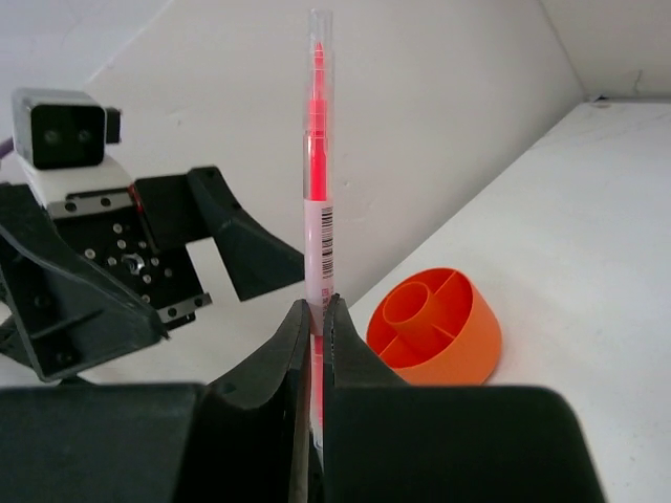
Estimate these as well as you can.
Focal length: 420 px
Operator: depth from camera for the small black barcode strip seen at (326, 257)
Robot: 14.1 centimetres
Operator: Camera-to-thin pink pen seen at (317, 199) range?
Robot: 13.6 centimetres
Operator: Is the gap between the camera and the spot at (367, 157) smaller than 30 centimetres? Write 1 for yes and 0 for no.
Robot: 0
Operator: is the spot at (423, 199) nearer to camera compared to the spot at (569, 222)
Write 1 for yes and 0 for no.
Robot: 0
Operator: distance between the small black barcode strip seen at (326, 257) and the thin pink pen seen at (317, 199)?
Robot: 2.0 centimetres
